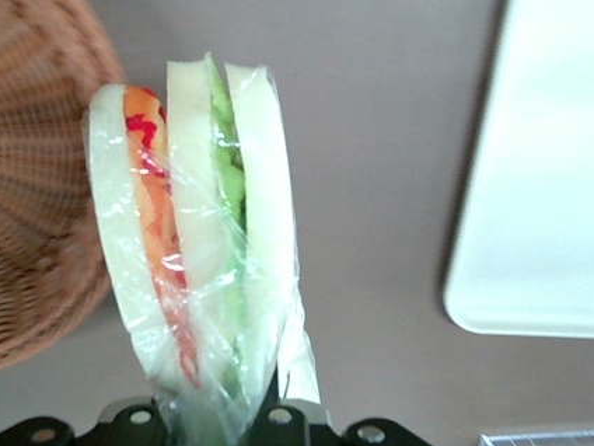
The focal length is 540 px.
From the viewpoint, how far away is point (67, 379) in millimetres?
410

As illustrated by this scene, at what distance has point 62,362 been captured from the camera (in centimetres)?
40.4

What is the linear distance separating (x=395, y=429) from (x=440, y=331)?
33.4 cm

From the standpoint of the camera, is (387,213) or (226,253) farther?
(387,213)

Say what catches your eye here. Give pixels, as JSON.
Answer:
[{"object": "clear-wrapped sandwich", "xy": [195, 261]}]

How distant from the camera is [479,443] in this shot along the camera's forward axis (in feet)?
1.576

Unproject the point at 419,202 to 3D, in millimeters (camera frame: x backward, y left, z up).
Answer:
(-387, -86, 15)

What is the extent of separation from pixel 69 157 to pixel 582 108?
0.338m

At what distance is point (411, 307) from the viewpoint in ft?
1.378

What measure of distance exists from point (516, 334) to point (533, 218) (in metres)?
0.101

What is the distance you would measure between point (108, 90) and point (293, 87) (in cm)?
21.9

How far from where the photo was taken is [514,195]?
387 millimetres

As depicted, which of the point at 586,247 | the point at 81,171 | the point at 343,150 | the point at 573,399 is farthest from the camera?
the point at 573,399

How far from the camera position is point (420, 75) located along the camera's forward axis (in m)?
0.353

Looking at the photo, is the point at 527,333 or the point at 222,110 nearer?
the point at 222,110

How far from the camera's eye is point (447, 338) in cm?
43.5

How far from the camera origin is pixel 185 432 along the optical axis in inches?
4.79

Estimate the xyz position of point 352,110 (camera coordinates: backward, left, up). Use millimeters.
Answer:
(-357, -36, 75)
